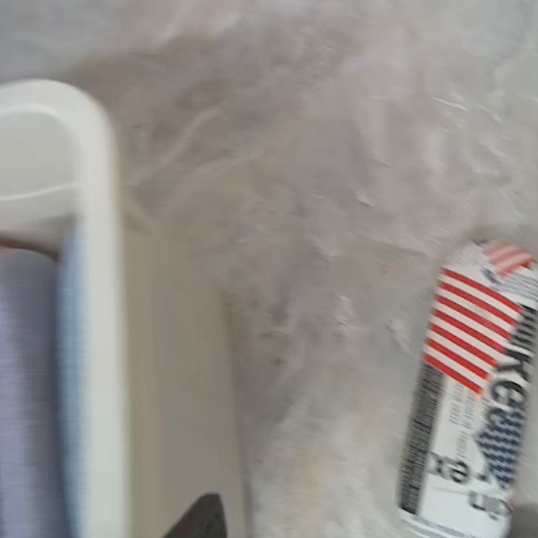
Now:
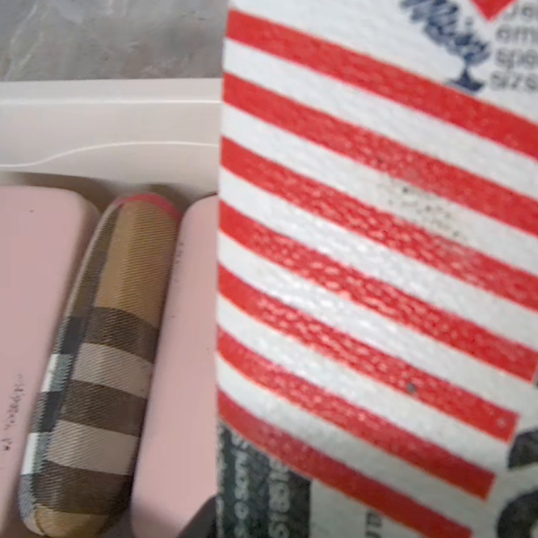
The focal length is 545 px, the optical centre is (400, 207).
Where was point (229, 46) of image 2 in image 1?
moved
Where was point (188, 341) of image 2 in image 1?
out of view
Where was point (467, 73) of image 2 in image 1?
out of view
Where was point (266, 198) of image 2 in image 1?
moved
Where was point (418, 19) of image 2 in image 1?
out of view
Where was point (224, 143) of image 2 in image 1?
moved
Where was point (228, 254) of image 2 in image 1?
moved
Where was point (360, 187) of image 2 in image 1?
out of view
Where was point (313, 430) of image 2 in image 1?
moved
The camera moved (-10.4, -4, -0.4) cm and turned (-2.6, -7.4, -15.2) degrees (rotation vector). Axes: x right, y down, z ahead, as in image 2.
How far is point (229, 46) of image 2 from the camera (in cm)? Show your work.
Match in image 1: it moved, so can't triangulate
Depth by eye ≈ 6.9 cm
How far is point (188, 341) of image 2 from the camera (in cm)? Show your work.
Match in image 1: out of view, so can't triangulate
Depth by eye ≈ 27.5 cm
